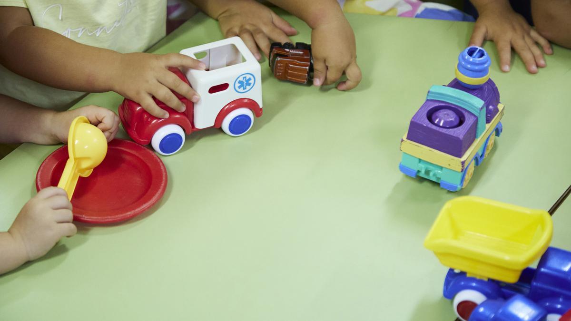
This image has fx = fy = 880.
(1) Which one's nearer, the brown toy truck near (291, 62) or the yellow plastic spoon near (82, 153)?
Solution: yellow plastic spoon
(2) How far is the plastic toy near (454, 125) located from the brown toy truck near (291, 62)? Measure in centimeters. Digits only.
Solution: 22.5
(3) Tell me how far it is between the red plastic plate near (111, 182) and the yellow plastic spoon near (82, 153). Measure in centimeters. Digits only.
Solution: 4.3
(4) is the camera less than 50 centimetres away from the plastic toy near (454, 125)
Write 1 for yes and 0 for no.
Solution: 0
(5) How far off is the red plastic plate near (111, 182) from whoever took this picture? Measure in centimeters. Digits only.
Solution: 85.0
(6) So how far is pixel (53, 267) from the white and red toy ambulance near (214, 102)? Measure in centimeters. Digits only.
Solution: 22.9
(7) In this picture, how far from the camera is the white and red toy ambulance near (214, 102)? Measure in centimeters. Digits only.
Solution: 88.7
